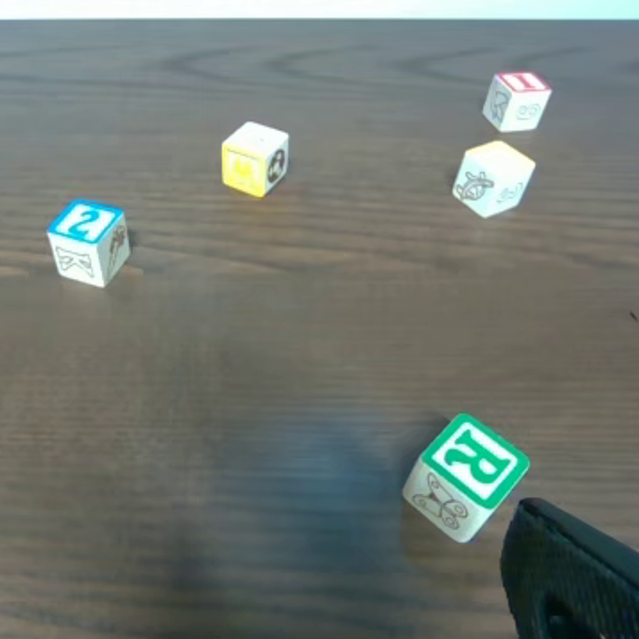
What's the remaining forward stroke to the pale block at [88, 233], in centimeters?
roughly 21 centimeters

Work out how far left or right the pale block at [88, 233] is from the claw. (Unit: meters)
left 0.07 meters

